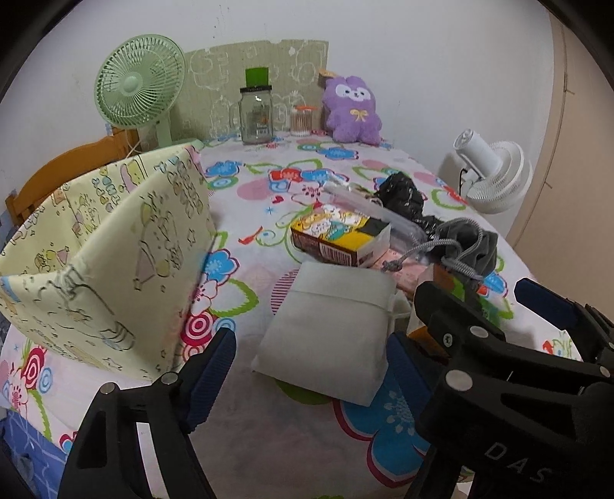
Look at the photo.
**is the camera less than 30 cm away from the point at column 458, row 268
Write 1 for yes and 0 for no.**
1

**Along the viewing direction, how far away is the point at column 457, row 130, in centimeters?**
61.4 cm

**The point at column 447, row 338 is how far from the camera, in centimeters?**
7.5 cm

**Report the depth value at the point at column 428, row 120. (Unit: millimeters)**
593 mm

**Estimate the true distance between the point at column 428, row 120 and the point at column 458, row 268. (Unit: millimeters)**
708 mm

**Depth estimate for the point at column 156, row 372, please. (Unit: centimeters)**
10.5 cm

